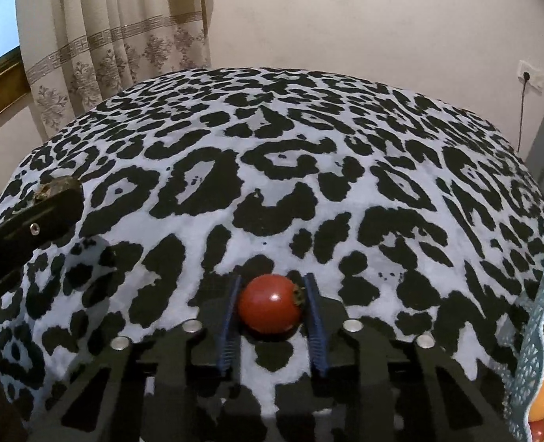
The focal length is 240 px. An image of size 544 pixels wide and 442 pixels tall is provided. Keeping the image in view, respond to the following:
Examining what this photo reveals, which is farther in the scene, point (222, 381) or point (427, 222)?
point (427, 222)

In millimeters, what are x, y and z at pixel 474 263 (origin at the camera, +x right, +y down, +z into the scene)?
(140, 30, 123)

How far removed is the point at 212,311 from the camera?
8.8 centimetres

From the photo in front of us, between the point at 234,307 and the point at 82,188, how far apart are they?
113 millimetres

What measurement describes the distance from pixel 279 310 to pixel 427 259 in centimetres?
9.9

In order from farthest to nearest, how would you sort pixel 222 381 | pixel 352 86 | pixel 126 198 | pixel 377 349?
pixel 352 86
pixel 126 198
pixel 222 381
pixel 377 349

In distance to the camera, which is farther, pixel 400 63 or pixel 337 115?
pixel 400 63

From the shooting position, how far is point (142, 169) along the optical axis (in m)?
0.19

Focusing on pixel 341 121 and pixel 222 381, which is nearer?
pixel 222 381

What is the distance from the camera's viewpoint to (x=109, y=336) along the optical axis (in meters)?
0.10

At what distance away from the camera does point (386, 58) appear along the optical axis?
0.74m

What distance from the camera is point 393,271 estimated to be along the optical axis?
0.13m

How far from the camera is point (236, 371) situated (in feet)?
0.32

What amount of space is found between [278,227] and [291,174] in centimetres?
4.6

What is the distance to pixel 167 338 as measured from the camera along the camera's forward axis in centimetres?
6.8

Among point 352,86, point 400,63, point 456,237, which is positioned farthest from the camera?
point 400,63

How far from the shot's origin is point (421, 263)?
0.13m

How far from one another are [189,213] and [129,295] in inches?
2.67

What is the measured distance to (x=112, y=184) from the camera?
18.1 cm

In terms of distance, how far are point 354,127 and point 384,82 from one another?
856mm

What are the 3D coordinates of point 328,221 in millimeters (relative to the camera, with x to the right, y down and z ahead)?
(36, 0, 151)

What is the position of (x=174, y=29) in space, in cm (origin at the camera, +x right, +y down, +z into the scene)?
(-44.0, -86.7, 77.8)

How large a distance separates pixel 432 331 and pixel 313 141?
17.2 centimetres
